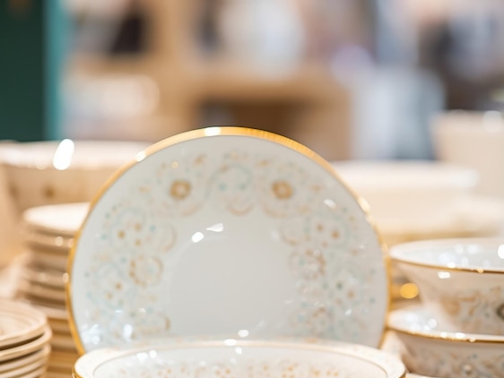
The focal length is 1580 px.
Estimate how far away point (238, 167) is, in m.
1.096
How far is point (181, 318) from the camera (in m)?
1.089
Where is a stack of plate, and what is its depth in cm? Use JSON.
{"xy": [51, 292], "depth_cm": 112.8}
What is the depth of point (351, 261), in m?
1.090
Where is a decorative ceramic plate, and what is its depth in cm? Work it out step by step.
Location: (226, 248)
Edges: (73, 248), (382, 245)
Apparent size = √((382 − 73)² + (248 − 245)²) = 309 px
Actual size ≈ 21.3 cm
Distance = focal length × actual size ÷ apparent size = 1580 × 21.3 ÷ 309 = 108.9 cm
